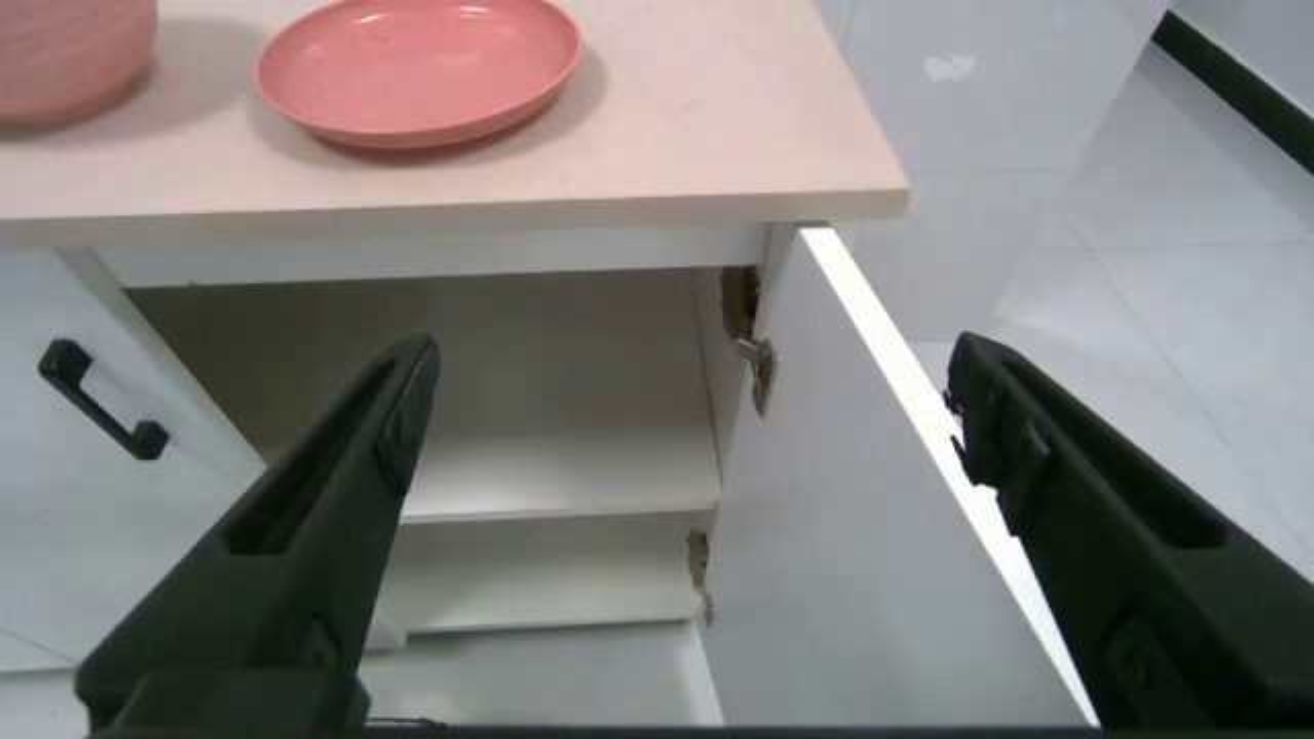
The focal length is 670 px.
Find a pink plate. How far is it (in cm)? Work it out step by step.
Position in the image: (395, 72)
Edge pixels: (257, 74), (567, 74)
Span in pixels = 567 − 257 = 310 px
Real span ≈ 15.3 cm
Depth = focal length × real span ÷ span in pixels = 670 × 15.3 ÷ 310 = 33.1 cm
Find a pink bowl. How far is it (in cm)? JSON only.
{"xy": [74, 42], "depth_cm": 30.6}
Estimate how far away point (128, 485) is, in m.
0.479
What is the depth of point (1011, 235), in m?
1.101
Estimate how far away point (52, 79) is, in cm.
30.6
